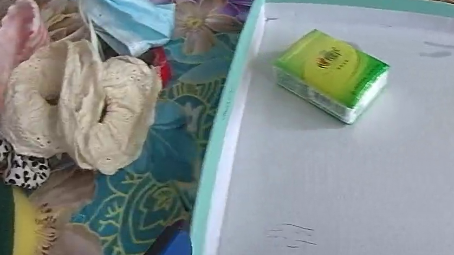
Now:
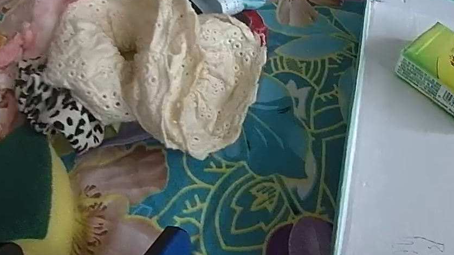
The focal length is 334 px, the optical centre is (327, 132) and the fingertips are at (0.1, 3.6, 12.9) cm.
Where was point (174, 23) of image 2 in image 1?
[83, 72]
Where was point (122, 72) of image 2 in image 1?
[49, 117]
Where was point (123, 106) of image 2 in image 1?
[53, 143]
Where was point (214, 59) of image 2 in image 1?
[120, 94]
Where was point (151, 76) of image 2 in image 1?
[64, 117]
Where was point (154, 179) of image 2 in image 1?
[88, 193]
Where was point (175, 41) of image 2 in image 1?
[85, 86]
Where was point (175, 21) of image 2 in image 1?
[85, 70]
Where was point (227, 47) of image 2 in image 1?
[130, 83]
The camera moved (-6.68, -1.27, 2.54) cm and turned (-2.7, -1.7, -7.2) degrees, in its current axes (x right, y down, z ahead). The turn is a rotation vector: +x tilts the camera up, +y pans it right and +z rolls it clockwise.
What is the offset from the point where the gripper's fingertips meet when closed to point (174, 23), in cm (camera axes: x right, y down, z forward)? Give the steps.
Same point in image 1: (83, 72)
Lens distortion: too large to triangulate
Estimated depth ≈ 13.8 cm
Right of the camera ≈ -7.1 cm
Down from the camera ≈ -5.1 cm
From the fingertips = (right, down, depth) - fingertips = (-7.1, -5.1, 13.8) - (0.1, 3.6, 12.9) = (-7.2, -8.7, 0.9) cm
Would the fingertips close on that exact spot? no
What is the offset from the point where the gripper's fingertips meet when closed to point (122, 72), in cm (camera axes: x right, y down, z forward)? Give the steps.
Same point in image 1: (49, 117)
Lens distortion: too large to triangulate
Estimated depth ≈ 13.5 cm
Right of the camera ≈ -9.7 cm
Down from the camera ≈ -2.8 cm
From the fingertips = (right, down, depth) - fingertips = (-9.7, -2.8, 13.5) - (0.1, 3.6, 12.9) = (-9.8, -6.4, 0.6) cm
Would the fingertips close on that exact spot? no
